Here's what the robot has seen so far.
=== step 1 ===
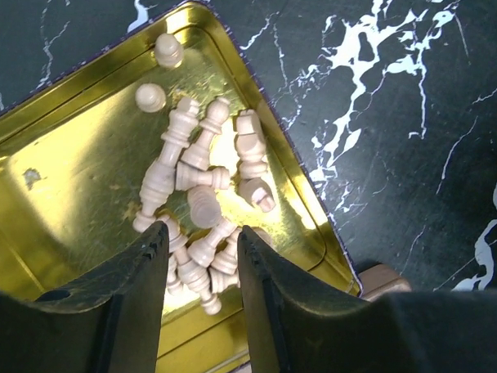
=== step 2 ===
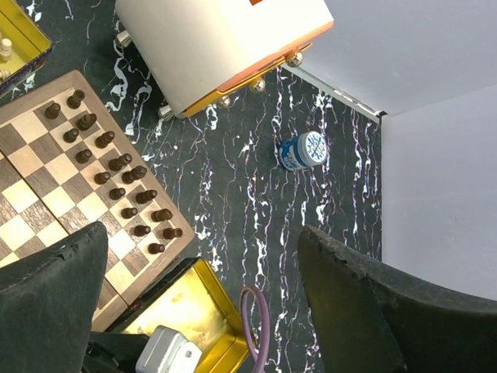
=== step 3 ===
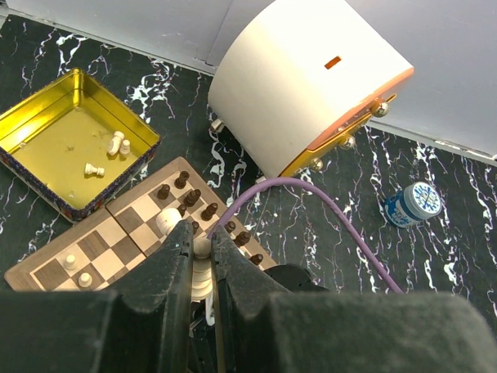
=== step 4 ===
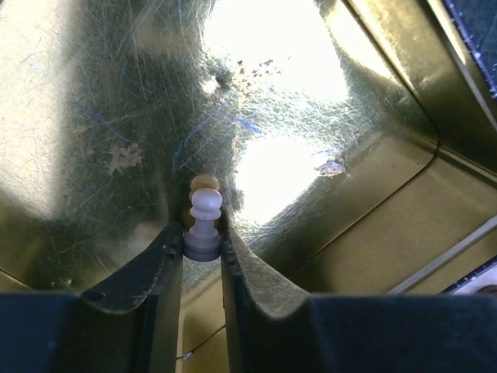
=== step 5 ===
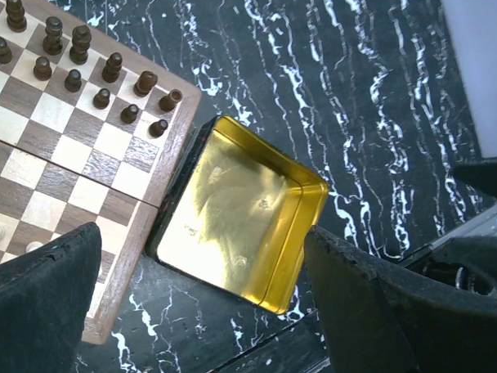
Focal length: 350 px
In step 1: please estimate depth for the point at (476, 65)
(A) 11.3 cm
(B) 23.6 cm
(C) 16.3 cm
(B) 23.6 cm
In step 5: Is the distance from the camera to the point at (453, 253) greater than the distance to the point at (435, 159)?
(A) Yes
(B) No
(B) No
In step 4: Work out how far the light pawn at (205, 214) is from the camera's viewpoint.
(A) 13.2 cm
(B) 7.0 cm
(A) 13.2 cm
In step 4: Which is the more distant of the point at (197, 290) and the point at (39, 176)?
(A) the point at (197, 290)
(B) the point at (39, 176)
(A) the point at (197, 290)
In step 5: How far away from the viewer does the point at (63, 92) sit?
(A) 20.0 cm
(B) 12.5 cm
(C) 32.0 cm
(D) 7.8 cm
(C) 32.0 cm
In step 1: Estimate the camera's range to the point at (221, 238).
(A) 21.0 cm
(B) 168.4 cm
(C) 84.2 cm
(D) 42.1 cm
(A) 21.0 cm
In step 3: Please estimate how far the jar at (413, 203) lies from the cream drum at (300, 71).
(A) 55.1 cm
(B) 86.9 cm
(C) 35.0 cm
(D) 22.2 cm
(C) 35.0 cm
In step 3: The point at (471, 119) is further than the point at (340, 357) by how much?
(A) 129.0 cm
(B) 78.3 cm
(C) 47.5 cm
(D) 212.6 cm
(B) 78.3 cm
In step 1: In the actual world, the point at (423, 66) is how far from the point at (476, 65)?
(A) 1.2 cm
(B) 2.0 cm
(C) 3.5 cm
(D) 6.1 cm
(C) 3.5 cm
